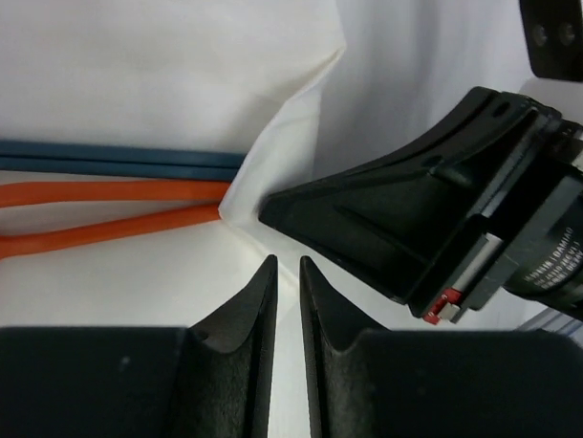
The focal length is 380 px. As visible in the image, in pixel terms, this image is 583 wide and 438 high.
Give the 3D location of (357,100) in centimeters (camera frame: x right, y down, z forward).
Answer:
(3.7, -6.5, 20.8)

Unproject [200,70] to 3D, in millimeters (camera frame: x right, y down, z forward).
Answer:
(-39, -63, 159)

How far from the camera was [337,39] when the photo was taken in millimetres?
191

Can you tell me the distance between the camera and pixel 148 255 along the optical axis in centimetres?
17.0

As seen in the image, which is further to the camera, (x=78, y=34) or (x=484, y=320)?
(x=484, y=320)

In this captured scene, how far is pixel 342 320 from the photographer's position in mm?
87

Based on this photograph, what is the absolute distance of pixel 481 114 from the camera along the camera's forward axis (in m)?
0.16

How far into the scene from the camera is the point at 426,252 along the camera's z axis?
0.17 m

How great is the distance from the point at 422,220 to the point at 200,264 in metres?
0.11

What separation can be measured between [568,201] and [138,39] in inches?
7.08

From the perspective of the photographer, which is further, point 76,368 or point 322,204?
point 322,204

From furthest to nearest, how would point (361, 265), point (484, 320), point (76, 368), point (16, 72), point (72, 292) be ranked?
1. point (484, 320)
2. point (361, 265)
3. point (72, 292)
4. point (16, 72)
5. point (76, 368)

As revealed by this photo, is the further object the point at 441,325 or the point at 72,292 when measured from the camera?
the point at 441,325

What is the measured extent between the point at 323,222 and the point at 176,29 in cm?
10.3

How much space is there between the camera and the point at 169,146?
0.529 ft

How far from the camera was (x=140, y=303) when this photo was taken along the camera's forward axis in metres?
0.17

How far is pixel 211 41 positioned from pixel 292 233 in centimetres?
9.3

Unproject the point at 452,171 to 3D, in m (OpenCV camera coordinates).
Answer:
(0.069, -0.020, 0.159)

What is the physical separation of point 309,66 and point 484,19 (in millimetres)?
144

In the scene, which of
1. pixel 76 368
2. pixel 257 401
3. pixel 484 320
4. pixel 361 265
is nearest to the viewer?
pixel 76 368

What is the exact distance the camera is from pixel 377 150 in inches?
8.92

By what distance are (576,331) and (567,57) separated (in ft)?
1.67

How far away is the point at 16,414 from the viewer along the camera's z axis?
0.100ft
